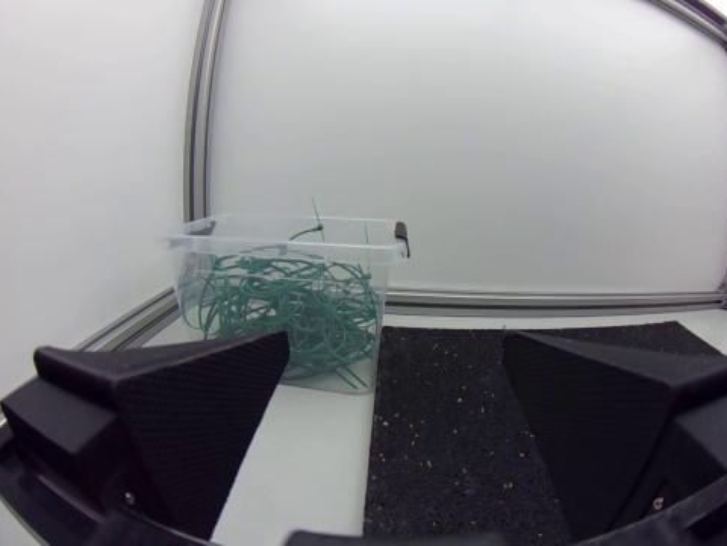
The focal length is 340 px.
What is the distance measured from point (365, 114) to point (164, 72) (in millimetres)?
377

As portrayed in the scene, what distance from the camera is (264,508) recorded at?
0.214m

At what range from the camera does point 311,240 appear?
481 millimetres

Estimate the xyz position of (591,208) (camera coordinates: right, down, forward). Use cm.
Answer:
(45.1, -12.2, 56.6)

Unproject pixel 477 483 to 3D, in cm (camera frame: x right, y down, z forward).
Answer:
(8.8, 17.3, 23.1)

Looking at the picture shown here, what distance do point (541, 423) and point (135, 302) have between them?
1.876 feet

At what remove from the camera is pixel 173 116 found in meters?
0.508

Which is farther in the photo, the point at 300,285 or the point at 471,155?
the point at 471,155

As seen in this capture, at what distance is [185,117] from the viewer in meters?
0.545

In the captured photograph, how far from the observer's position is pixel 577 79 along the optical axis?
1.621ft

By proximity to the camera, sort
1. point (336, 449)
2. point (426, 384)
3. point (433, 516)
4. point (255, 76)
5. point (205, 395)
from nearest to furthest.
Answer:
1. point (205, 395)
2. point (433, 516)
3. point (336, 449)
4. point (426, 384)
5. point (255, 76)

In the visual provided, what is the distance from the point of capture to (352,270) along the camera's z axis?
0.315 meters

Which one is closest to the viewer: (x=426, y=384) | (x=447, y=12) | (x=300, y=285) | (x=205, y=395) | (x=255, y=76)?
(x=205, y=395)

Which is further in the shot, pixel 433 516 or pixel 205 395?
pixel 433 516

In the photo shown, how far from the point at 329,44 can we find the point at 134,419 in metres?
0.654

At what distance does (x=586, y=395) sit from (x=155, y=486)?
9.0 cm

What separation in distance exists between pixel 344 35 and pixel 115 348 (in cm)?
63.5

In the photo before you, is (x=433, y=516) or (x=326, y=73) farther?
(x=326, y=73)

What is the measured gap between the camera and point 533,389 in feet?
0.275

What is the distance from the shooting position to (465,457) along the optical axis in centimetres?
26.3

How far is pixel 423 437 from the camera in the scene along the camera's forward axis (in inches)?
11.48

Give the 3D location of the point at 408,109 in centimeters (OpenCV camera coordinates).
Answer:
(7.5, -28.6, 55.3)

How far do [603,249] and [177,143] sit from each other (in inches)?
34.19
